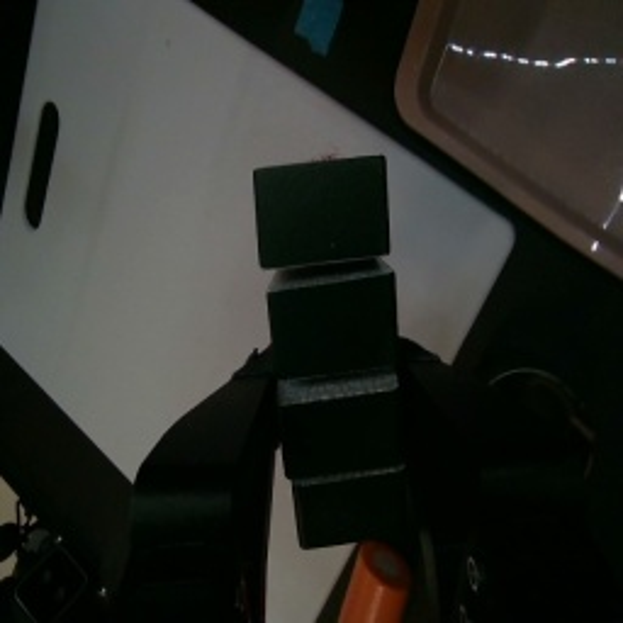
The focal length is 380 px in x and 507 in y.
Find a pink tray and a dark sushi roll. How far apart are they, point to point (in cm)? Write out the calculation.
Pink tray: pixel (524, 98), depth ≈ 19.4 cm
Dark sushi roll: pixel (327, 220), depth ≈ 10.1 cm
Offset across the image ≈ 12.3 cm
Depth offset = 19.4 - 10.1 = 9.3 cm
Distance = √(offset across the image² + depth offset²) = √(12.3² + 9.3²) = 15.4 cm
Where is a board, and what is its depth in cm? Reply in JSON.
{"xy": [171, 220], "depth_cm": 28.1}
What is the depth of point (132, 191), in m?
0.29
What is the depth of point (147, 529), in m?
0.07
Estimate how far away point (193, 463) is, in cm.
7.5
